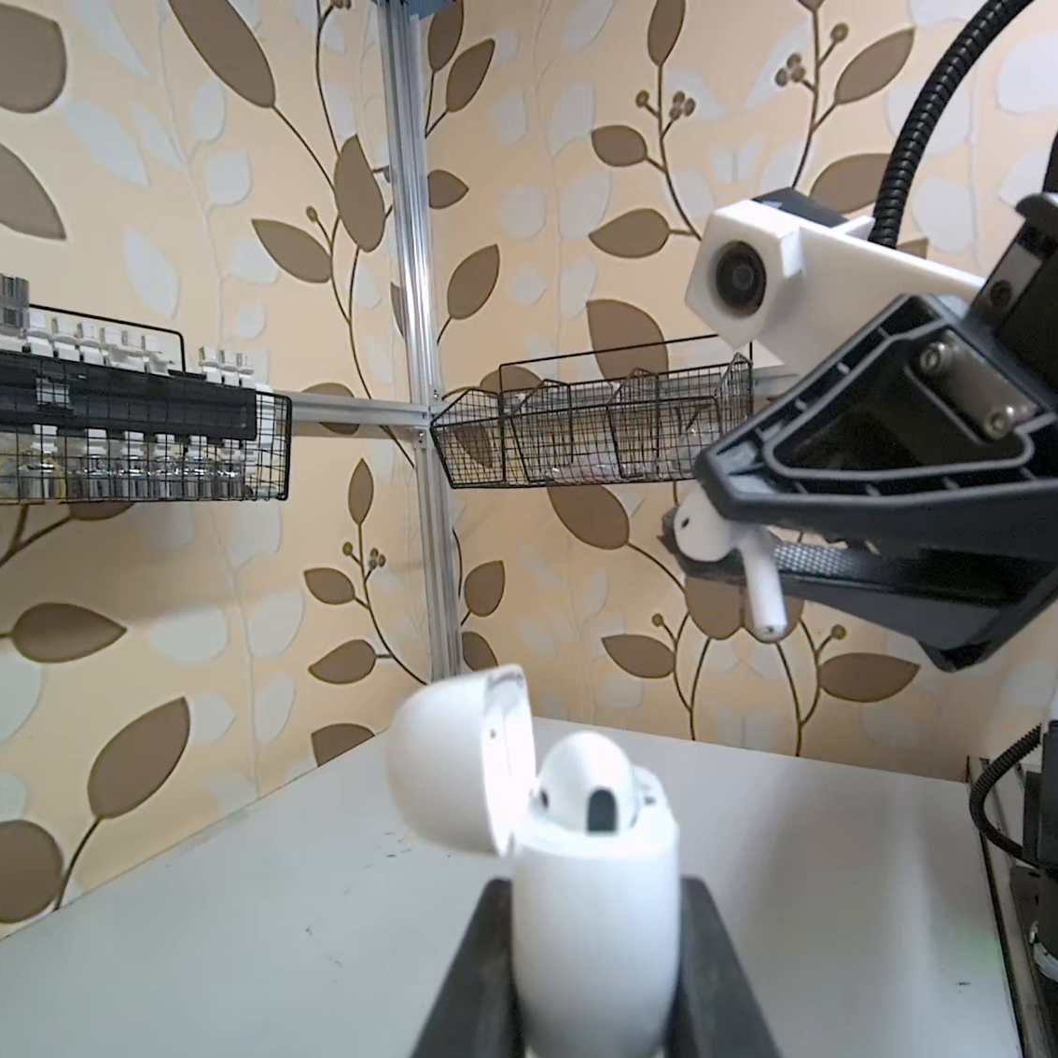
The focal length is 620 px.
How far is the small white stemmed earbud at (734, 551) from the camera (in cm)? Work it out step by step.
Real span ≈ 2.9 cm
Edges: (686, 499), (784, 606)
Span in pixels = sqrt((784 - 686)^2 + (606 - 499)^2) = 145 px
Depth = focal length * real span / span in pixels = 620 * 2.9 / 145 = 12.4 cm
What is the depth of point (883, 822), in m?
0.58
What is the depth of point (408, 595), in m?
0.95
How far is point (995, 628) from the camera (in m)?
0.15
